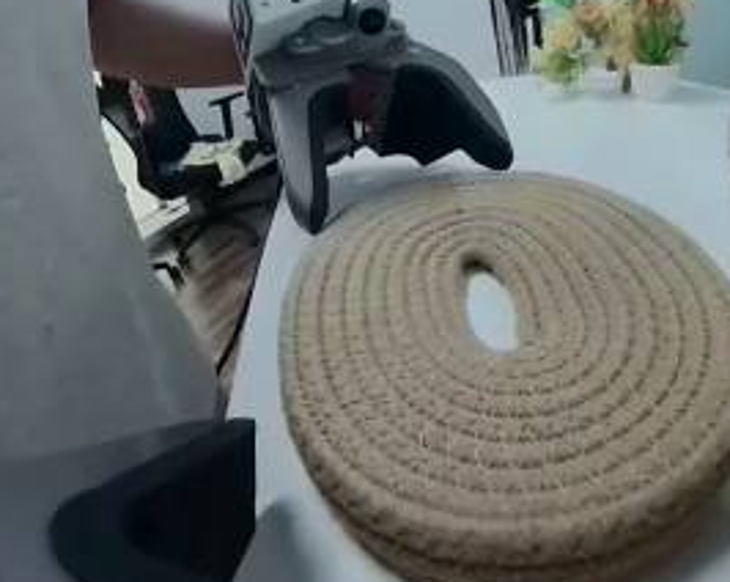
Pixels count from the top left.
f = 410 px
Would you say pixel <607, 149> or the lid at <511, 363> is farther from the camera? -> Pixel <607, 149>.
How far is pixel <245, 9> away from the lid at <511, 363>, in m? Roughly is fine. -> 0.23 metres.
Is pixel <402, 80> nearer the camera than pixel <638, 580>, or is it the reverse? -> Pixel <638, 580>.
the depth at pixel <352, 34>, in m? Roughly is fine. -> 0.23 metres.
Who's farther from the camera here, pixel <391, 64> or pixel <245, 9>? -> Pixel <391, 64>.
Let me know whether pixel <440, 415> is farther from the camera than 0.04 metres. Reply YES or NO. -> YES.
